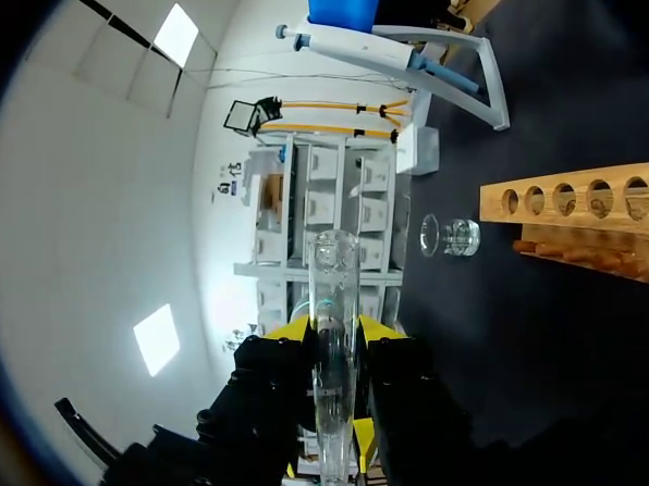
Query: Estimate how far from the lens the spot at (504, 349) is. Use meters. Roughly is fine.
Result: Approximately 0.20m.
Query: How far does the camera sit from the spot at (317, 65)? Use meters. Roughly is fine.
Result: Approximately 2.01m.
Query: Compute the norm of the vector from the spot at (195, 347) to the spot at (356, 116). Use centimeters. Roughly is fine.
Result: Approximately 337cm.
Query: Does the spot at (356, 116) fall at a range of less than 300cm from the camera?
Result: Yes.
